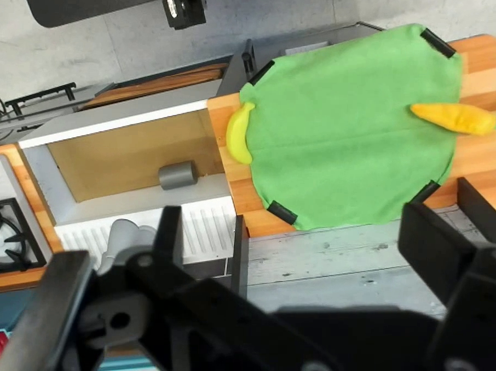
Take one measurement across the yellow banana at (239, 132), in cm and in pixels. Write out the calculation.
Physical size: about 8.3 cm
Opposite edges: (238, 162), (241, 104)
Size in pixels = sqrt((241 - 238)^2 + (162 - 104)^2) = 58 px
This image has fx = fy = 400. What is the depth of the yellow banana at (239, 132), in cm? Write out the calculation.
Distance from the camera = focal length * physical size / size in pixels = 400 * 8.3 / 58 = 57.2 cm
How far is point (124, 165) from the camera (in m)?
0.77
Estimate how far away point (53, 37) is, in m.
1.19
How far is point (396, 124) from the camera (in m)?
0.56
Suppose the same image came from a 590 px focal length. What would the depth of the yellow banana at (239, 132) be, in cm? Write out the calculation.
Distance from the camera = focal length * physical size / size in pixels = 590 * 8.3 / 58 = 84.4 cm
